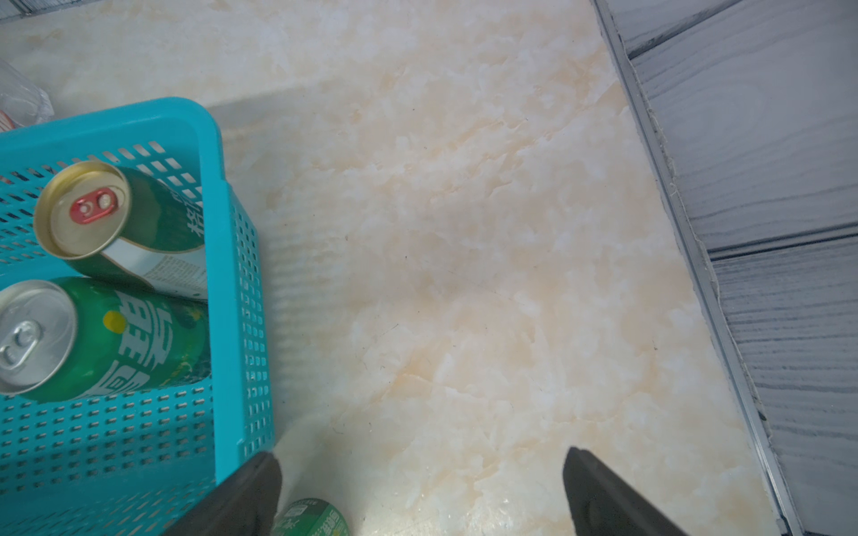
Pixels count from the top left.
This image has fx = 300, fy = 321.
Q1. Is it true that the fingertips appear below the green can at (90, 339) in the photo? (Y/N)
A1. Y.

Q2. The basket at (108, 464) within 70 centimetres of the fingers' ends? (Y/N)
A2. Y

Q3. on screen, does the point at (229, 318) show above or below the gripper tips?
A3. The point at (229, 318) appears above the gripper tips in the 2D image.

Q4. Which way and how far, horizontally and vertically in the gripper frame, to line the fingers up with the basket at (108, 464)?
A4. You'd move 26.0 centimetres to the left and 14.5 centimetres down.

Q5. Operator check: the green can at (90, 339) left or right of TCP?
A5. Confirmed: left.

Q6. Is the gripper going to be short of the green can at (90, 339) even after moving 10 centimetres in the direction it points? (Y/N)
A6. N

